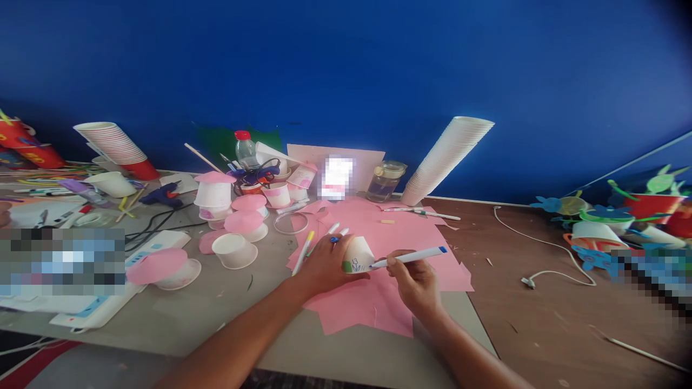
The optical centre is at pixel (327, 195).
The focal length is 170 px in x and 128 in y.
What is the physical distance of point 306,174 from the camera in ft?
1.52

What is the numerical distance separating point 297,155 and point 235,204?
0.753ft

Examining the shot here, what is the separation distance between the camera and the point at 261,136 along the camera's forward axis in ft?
1.39

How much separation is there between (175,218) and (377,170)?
1.774 feet

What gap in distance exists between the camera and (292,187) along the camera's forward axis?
46.5cm

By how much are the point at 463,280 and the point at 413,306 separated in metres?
0.20

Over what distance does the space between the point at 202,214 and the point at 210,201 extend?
55 mm

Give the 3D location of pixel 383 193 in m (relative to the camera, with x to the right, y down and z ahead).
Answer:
(0.160, -0.006, 0.488)

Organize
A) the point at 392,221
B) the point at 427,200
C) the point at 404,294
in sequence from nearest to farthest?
the point at 404,294, the point at 392,221, the point at 427,200

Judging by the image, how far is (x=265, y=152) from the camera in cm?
42.1

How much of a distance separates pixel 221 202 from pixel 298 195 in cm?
18.9

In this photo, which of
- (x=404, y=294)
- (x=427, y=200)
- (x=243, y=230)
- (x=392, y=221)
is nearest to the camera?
(x=404, y=294)

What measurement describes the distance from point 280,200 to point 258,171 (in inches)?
4.25

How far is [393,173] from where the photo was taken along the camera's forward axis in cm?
42.5

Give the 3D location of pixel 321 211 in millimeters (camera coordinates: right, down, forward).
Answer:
(-13, 61, 467)

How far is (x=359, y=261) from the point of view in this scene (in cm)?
29.5

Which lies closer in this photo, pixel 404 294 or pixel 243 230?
pixel 404 294

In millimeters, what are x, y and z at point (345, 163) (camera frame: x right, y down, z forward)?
(52, -115, 477)

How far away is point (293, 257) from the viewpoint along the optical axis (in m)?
0.36

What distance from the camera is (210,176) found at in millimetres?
343

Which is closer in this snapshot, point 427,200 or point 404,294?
point 404,294

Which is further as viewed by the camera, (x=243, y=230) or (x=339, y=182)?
(x=339, y=182)

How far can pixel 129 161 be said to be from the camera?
0.49 meters
